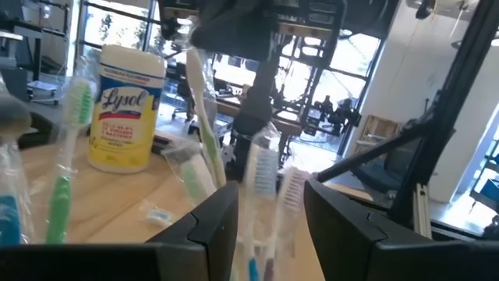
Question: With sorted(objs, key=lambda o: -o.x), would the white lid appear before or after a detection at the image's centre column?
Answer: after

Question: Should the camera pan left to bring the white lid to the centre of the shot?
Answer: yes

